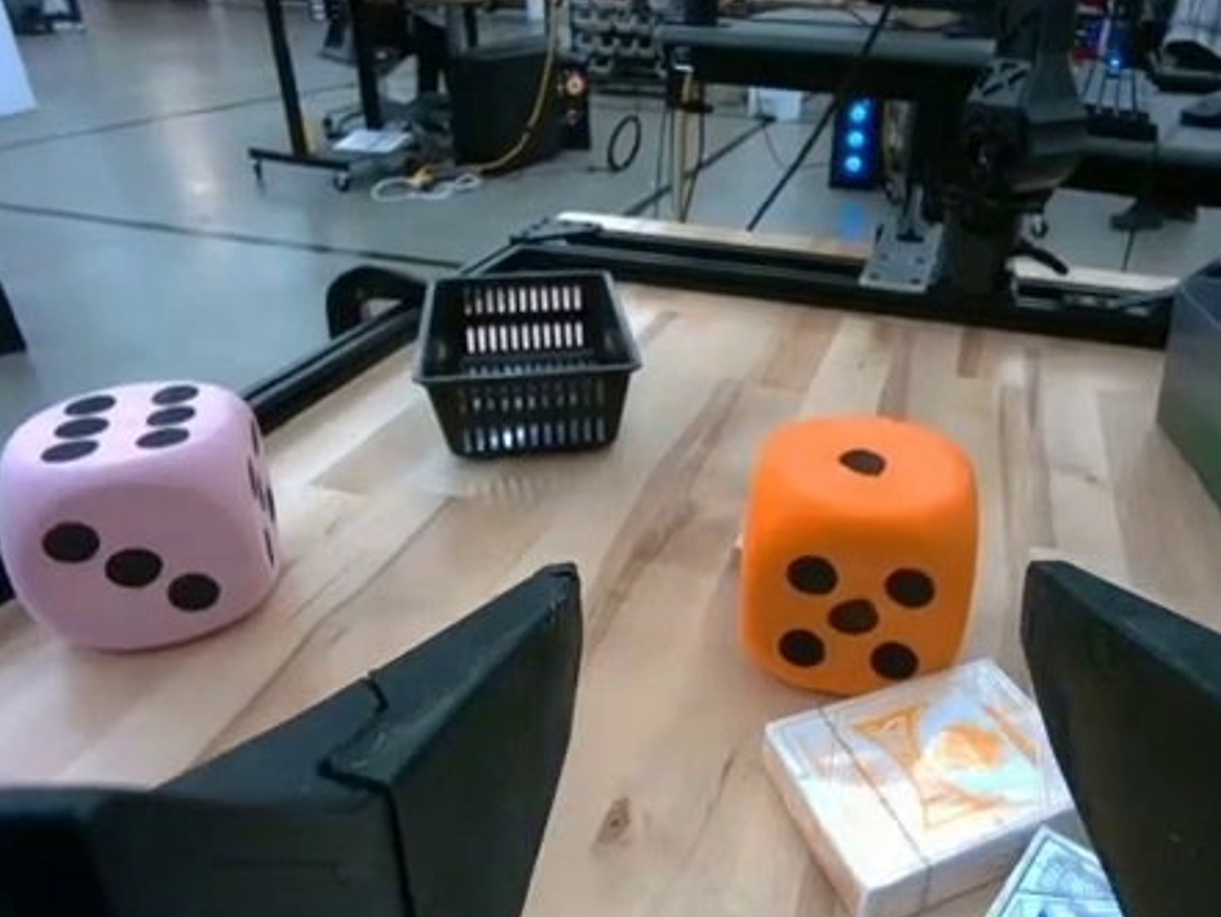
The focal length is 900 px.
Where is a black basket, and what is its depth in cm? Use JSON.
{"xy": [490, 346], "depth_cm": 57.7}
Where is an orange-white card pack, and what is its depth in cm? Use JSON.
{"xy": [915, 769], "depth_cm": 28.0}
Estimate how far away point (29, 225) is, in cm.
355.4
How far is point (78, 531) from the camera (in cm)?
30.7
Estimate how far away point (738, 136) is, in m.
4.979
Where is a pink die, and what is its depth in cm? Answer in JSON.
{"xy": [133, 493], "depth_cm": 31.0}
